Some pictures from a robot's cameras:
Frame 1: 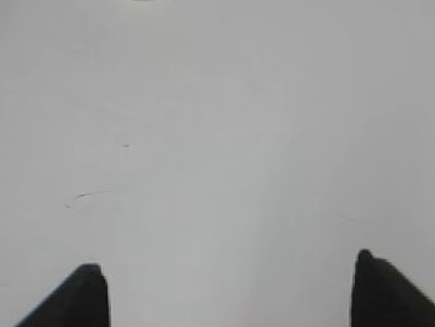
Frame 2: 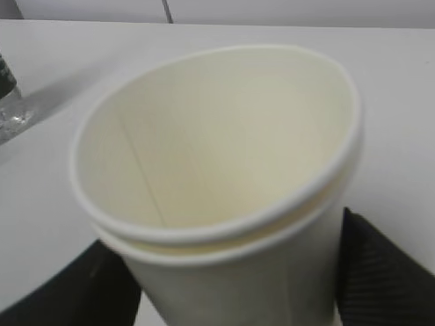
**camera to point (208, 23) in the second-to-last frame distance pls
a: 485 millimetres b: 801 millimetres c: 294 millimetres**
a

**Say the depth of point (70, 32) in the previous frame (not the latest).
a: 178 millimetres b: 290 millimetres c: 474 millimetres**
c

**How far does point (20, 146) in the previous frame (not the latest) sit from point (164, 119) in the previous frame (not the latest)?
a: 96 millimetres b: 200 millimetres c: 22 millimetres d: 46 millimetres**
a

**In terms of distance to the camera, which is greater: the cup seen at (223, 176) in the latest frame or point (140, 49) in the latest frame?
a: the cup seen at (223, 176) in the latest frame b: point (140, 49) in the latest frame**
b

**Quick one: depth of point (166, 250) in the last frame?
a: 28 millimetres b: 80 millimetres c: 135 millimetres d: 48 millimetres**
b

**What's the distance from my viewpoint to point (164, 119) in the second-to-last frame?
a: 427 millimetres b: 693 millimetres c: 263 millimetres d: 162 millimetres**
a

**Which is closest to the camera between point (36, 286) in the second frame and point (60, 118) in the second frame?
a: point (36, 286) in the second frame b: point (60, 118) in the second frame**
a

